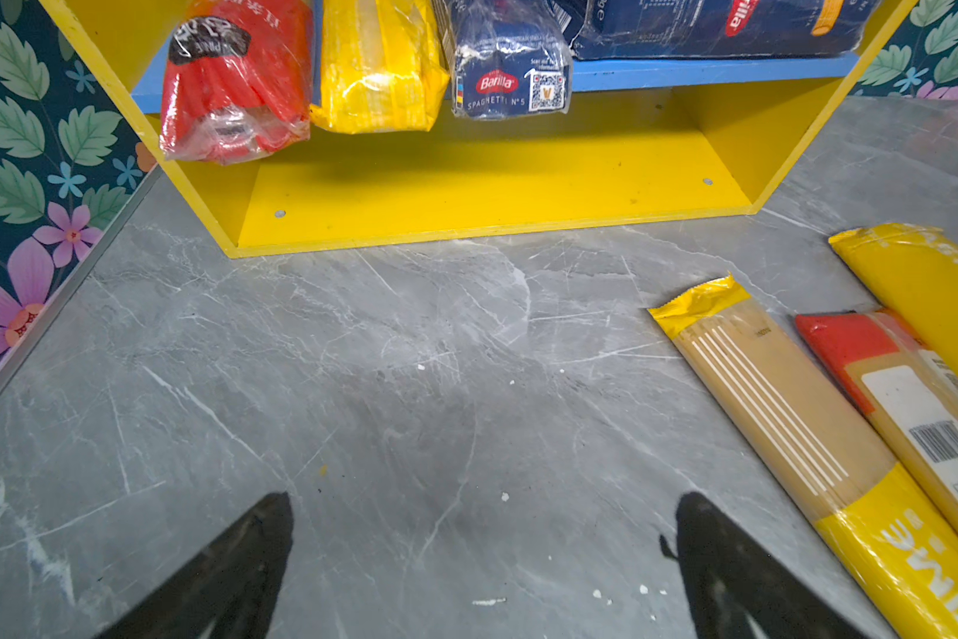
Q: If a wiper moved rightward across the whole photo, which would it pass later, the yellow pack at (386, 78) or the red-ended pack at (237, 69)?
A: The yellow pack
Q: To drag a cursor across this photo from the yellow pack at (386, 78) to the red-ended pack at (237, 69), which way would you move the mouse, left or right?
A: Left
Q: Suppose a robot drags the yellow PASTATIME bag at (858, 496) a little to the right. Relative to the image, is that away from the centre or toward the centre?
A: Away from the centre
